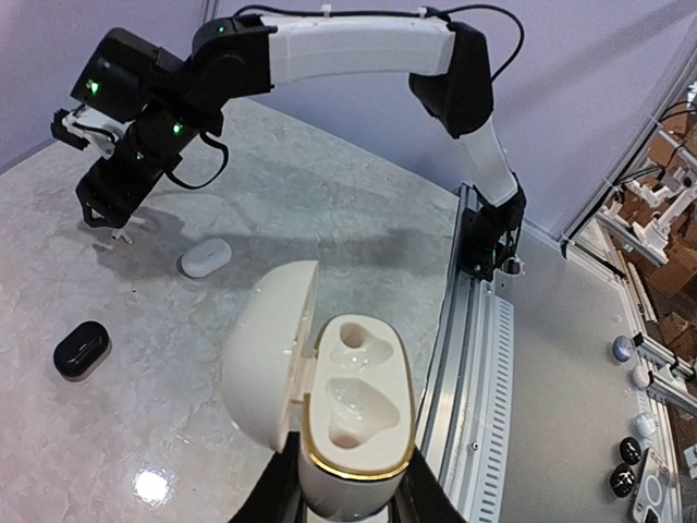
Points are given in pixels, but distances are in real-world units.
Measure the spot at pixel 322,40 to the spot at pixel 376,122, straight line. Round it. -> 55 cm
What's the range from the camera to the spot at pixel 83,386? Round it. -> 28 cm
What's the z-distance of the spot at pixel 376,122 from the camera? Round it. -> 81 cm
